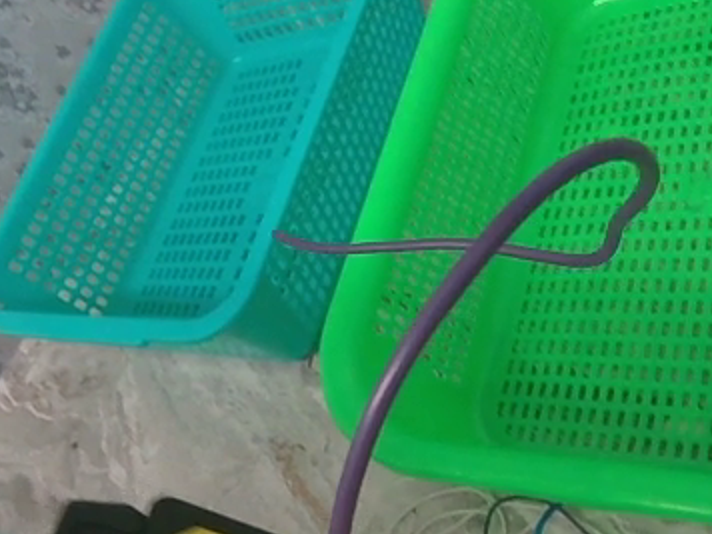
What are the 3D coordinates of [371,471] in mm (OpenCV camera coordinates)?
(8, 110, 412)

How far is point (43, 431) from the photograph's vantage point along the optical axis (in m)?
0.568

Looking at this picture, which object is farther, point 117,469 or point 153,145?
point 153,145

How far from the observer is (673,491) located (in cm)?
24.3

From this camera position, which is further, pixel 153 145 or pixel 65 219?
pixel 153 145

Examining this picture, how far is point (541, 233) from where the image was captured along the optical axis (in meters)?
0.439

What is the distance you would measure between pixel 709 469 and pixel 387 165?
19.7 cm

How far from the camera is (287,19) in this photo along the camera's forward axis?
0.648 meters

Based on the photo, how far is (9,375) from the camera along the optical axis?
2.061 feet

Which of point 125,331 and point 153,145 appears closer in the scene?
point 125,331

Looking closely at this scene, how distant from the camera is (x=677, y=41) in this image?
1.513 feet

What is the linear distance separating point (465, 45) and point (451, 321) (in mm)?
148

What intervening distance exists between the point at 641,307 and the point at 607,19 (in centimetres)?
20.5

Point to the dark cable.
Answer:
(365,433)

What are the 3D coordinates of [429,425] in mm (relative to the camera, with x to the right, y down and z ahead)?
(34, 74, 360)

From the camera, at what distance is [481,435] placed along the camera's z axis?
38.6 cm

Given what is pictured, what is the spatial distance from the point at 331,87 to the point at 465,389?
0.177 m

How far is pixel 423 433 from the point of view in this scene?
1.132 ft
